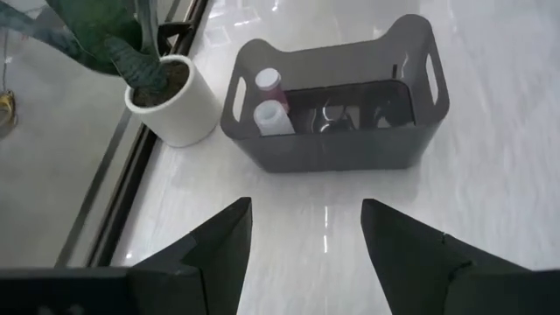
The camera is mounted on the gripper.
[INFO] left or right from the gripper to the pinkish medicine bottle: left
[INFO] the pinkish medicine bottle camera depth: 30 centimetres
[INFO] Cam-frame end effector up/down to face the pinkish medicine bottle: up
